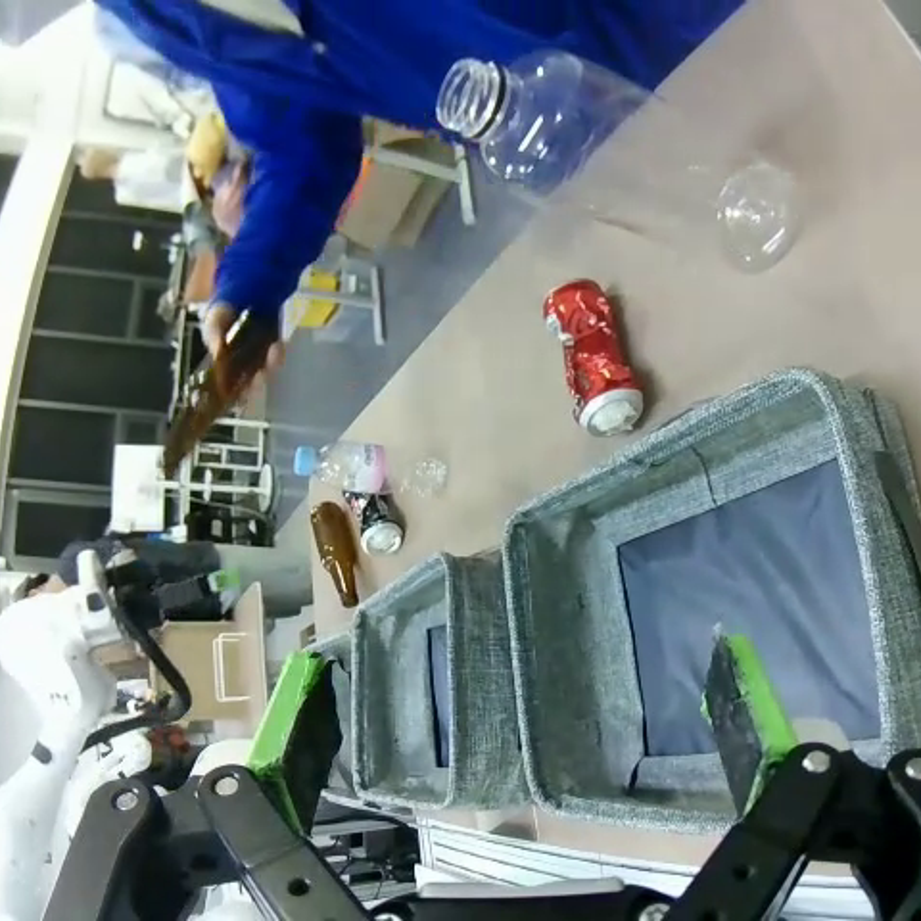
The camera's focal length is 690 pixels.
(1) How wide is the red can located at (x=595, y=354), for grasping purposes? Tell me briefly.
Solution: About 4.9 centimetres.
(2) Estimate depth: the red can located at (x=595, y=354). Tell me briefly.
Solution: Depth: 51.9 centimetres.
